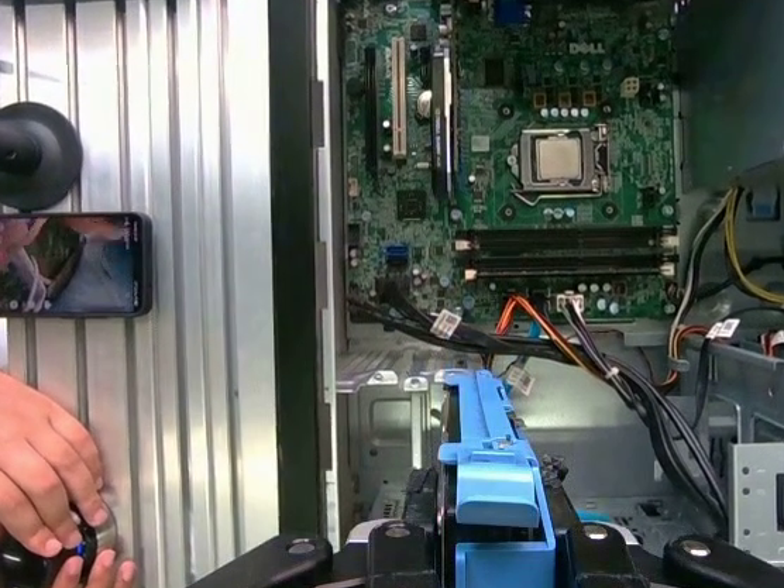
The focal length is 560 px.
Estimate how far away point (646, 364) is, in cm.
42.1
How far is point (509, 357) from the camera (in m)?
0.37
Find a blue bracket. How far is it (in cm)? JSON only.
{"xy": [499, 475], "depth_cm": 12.5}
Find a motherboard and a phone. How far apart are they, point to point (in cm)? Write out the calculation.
Motherboard: at (509, 130), depth: about 41.1 cm
Phone: at (66, 264), depth: about 41.8 cm
Offset in the image plane: about 34.8 cm
Depth offset = 41.8 - 41.1 = 0.7 cm
Total distance = sqrt(offset in the image plane^2 + depth offset^2) = sqrt(34.8^2 + 0.7^2) = 34.8 cm
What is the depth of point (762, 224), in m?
0.42
